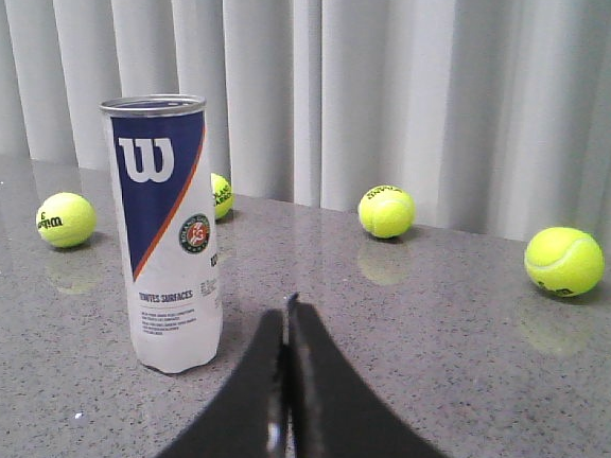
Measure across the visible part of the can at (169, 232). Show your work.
True size: about 6.7 cm
Edges: (120, 238), (214, 228)
Apparent size = sqrt((214 - 120)^2 + (238 - 228)^2) = 95 px
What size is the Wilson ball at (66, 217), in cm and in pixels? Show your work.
True size: about 6.7 cm
Edges: (66, 192), (66, 247)
Apparent size = 247 - 192 = 55 px
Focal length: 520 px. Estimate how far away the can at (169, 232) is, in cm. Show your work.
Depth = focal length * true size / apparent size = 520 * 6.7 / 95 = 36.7 cm
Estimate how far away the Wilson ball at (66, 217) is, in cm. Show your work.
Depth = focal length * true size / apparent size = 520 * 6.7 / 55 = 63.3 cm
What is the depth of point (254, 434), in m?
0.07
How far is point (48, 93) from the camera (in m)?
1.02
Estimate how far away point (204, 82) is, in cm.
80.0
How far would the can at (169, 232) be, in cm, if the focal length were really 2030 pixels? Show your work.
Depth = focal length * true size / apparent size = 2030 * 6.7 / 95 = 143.2 cm
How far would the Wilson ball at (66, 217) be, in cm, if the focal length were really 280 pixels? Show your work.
Depth = focal length * true size / apparent size = 280 * 6.7 / 55 = 34.1 cm
